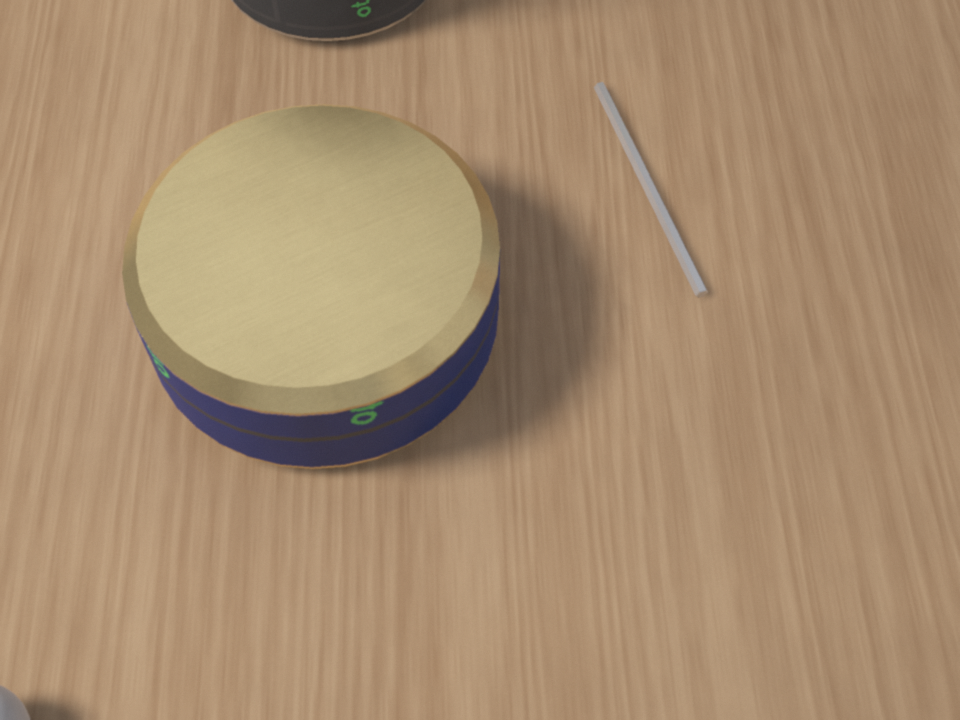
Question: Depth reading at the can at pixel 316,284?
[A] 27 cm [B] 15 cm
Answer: A

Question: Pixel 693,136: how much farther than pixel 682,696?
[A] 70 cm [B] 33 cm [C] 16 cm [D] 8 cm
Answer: D

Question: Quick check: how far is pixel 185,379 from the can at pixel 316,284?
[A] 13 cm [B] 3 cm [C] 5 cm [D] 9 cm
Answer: B

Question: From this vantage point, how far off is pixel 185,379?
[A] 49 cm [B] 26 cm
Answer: B

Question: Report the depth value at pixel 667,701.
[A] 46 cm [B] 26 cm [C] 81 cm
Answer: B

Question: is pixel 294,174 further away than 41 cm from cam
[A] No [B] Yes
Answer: A

